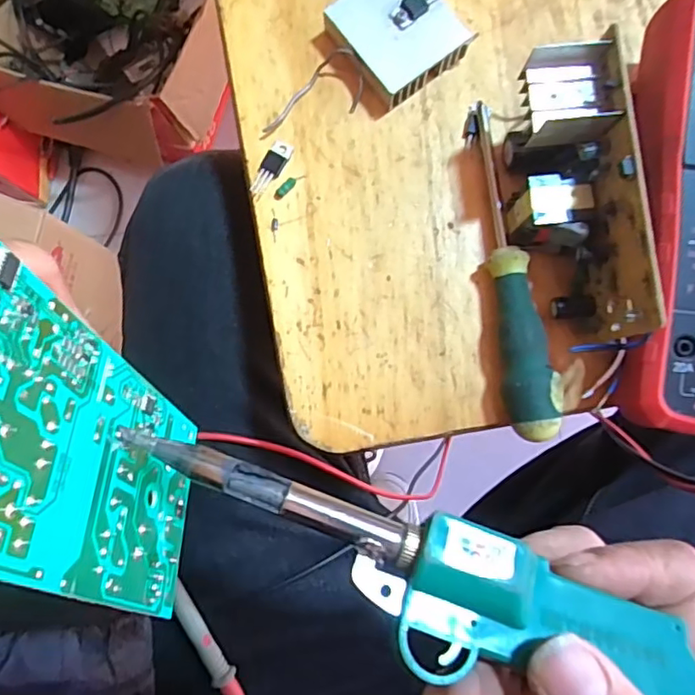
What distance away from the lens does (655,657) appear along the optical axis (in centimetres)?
17.3

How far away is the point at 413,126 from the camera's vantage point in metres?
0.285

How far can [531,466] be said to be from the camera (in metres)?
0.597

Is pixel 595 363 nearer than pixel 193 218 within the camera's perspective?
Yes

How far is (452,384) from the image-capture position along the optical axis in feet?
0.895

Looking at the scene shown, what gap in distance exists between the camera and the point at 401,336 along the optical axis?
276 millimetres

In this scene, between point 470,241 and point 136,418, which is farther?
point 470,241

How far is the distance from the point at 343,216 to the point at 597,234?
0.373 feet

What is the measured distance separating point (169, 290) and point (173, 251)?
0.85 inches

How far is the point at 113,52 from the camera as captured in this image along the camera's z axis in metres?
0.819

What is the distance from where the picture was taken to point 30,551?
0.144 m

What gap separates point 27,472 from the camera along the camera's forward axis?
0.474 feet

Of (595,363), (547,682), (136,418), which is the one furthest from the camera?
(595,363)

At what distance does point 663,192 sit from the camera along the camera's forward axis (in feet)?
0.776

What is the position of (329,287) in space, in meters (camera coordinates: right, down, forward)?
(-0.009, -0.028, 0.279)

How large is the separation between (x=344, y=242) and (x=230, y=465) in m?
0.136

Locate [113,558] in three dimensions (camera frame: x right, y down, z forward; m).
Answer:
(-0.070, 0.064, 0.177)

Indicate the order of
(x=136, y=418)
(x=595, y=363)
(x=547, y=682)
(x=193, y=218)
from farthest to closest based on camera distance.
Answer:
(x=193, y=218), (x=595, y=363), (x=136, y=418), (x=547, y=682)

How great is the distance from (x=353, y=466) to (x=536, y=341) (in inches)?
6.58

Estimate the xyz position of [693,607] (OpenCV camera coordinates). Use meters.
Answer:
(0.110, 0.082, 0.186)

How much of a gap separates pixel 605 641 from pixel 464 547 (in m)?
0.050

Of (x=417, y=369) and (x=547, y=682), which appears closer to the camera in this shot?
(x=547, y=682)

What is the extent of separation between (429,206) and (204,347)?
0.140m
